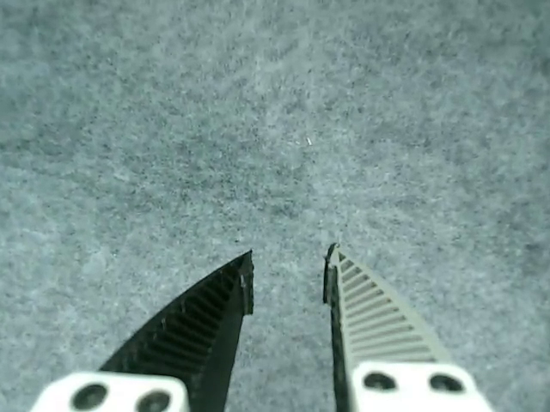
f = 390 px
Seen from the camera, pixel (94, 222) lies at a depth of one hundred forty-two millimetres.
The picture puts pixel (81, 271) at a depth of one hundred forty-four millimetres.
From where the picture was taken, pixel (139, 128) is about one hundred thirty-eight millimetres away.
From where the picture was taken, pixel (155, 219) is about one hundred forty-one millimetres away.
